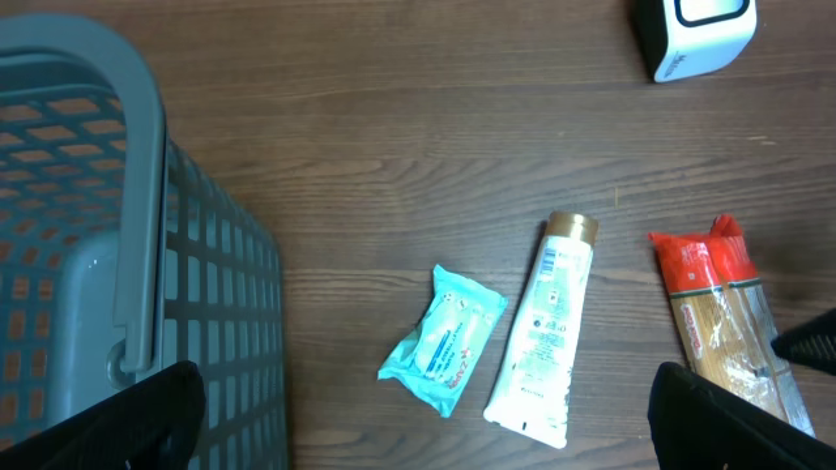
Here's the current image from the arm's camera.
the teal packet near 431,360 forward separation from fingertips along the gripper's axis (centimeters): 23.6
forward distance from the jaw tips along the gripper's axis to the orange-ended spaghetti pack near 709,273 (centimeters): 26.4
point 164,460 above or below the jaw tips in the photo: below
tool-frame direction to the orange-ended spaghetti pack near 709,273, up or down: down
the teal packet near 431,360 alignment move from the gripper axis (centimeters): right by 1.1; down by 20.9
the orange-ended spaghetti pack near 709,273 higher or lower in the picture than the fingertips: higher
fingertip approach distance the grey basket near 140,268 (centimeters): 7.7
